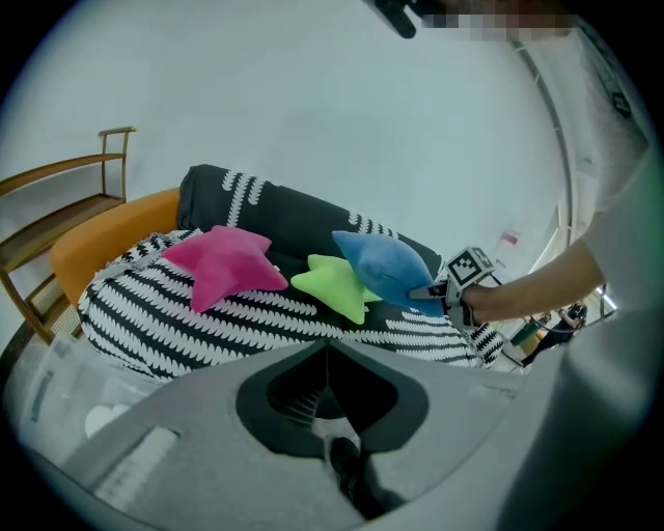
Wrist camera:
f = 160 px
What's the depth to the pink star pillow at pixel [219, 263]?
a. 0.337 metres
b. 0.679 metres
a
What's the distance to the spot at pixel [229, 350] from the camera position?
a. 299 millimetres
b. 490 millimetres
a
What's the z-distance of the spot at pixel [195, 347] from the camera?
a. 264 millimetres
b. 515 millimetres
a
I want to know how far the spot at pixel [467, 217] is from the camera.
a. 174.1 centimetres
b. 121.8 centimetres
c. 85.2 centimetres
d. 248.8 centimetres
c
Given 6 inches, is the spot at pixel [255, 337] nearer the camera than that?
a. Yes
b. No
b
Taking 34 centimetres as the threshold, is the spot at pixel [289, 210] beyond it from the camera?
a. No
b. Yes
b
